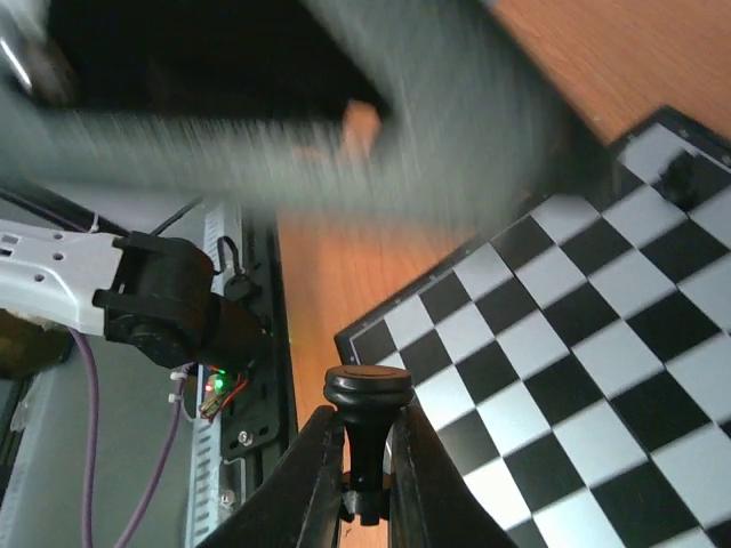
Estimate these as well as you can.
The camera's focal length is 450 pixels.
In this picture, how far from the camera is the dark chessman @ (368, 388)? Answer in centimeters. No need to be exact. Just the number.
8
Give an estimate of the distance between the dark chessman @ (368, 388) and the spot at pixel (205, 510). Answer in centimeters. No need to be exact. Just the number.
37
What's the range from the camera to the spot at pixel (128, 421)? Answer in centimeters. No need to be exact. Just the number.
50
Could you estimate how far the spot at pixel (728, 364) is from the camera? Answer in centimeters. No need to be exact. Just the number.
21
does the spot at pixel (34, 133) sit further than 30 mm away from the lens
yes
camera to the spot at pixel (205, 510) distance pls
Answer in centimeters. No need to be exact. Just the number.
38
